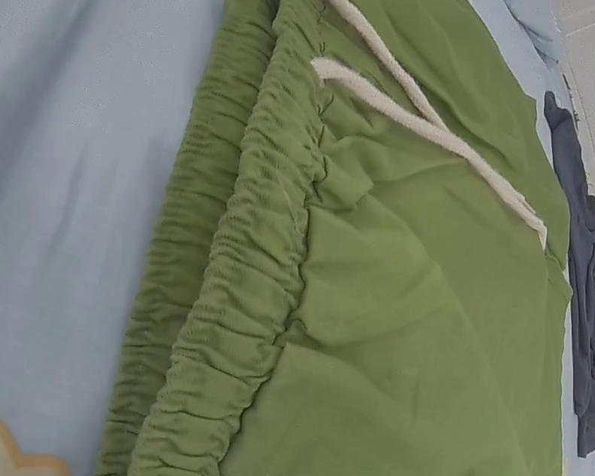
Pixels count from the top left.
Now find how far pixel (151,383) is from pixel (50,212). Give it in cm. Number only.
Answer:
5.4
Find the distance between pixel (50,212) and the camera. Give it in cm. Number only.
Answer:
9.3
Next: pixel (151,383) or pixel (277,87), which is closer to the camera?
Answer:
pixel (151,383)
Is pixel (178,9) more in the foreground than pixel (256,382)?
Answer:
Nope
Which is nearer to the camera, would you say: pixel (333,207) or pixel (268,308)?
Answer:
pixel (268,308)
